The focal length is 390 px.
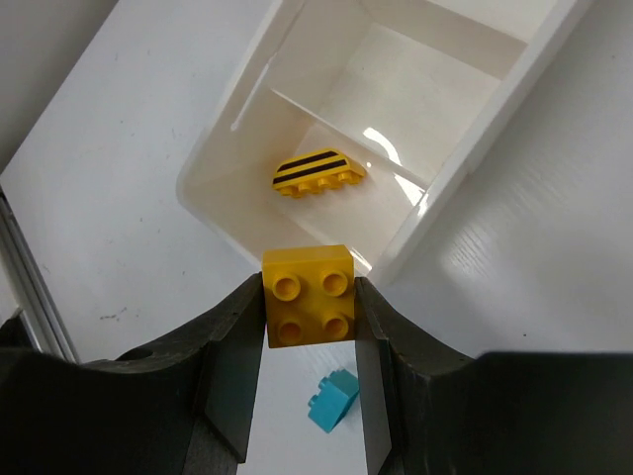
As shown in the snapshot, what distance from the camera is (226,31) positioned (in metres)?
0.354

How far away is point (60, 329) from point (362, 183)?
38.1 centimetres

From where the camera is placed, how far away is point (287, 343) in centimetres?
13.5

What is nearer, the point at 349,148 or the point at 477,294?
the point at 477,294

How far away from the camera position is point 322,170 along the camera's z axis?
26.8 cm

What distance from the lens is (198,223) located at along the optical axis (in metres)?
0.356

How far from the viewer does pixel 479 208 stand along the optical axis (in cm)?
25.9

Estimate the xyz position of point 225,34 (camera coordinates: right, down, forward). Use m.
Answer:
(-0.093, -0.185, 0.355)

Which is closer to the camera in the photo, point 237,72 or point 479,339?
point 237,72

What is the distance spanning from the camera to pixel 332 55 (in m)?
0.283

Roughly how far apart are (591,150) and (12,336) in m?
0.591

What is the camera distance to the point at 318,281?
0.440 ft

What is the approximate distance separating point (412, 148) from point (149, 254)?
26.9 cm

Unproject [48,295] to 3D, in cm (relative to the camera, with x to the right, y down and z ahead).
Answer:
(-32.0, 7.0, 44.5)

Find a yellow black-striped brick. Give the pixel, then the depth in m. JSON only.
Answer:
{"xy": [318, 170], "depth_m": 0.270}

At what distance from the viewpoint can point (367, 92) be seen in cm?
29.4

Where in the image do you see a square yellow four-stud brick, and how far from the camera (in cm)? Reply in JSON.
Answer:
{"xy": [309, 307], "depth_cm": 13.5}

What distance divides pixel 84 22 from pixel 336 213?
0.380 meters

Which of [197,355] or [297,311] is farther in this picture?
[297,311]
